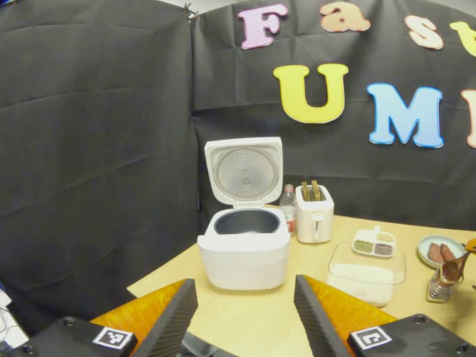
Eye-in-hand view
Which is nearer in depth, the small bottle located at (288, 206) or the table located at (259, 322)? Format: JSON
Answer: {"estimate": "table"}
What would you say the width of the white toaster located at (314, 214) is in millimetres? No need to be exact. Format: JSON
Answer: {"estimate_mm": 143}
